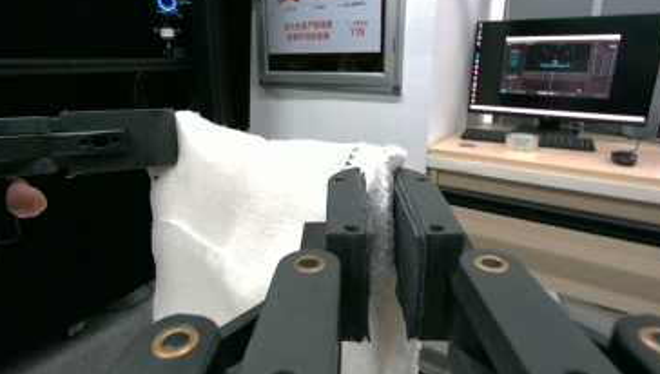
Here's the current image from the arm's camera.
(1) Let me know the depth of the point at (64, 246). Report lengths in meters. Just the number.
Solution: 1.4
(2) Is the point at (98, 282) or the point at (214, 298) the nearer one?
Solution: point at (214, 298)
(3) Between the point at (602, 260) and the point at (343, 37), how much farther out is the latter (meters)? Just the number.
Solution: 0.2
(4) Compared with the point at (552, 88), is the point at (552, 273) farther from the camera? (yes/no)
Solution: No.
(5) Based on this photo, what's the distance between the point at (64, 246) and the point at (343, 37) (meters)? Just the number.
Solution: 1.2
